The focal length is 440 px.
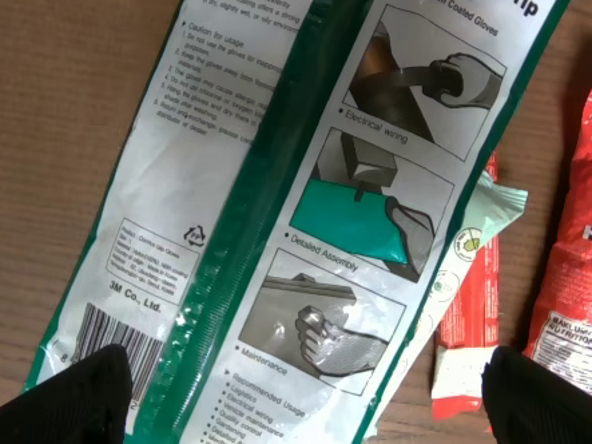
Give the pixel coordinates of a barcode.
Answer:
[120, 340]

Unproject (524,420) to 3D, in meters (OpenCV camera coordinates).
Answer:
(0.042, 0.037, 0.079)

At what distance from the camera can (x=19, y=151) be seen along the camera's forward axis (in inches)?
7.06

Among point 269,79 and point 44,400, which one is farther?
point 269,79

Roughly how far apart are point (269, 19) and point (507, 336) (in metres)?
0.171

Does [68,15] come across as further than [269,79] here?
Yes

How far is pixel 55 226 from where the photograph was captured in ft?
0.602

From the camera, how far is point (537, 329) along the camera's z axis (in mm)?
183

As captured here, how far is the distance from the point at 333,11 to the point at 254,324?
0.113 metres

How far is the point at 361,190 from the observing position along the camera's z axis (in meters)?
0.149

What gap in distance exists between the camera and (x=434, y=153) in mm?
150

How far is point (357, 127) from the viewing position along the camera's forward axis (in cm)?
14.9

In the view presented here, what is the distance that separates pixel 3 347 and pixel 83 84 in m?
0.117

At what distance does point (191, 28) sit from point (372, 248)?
10.3 centimetres

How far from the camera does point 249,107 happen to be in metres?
0.154

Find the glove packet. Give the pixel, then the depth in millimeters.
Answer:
(409, 177), 149 millimeters

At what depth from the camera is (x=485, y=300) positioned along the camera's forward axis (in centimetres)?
18.4

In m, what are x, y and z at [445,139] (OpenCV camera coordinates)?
(0.052, -0.029, 0.150)

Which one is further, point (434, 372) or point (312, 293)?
point (434, 372)
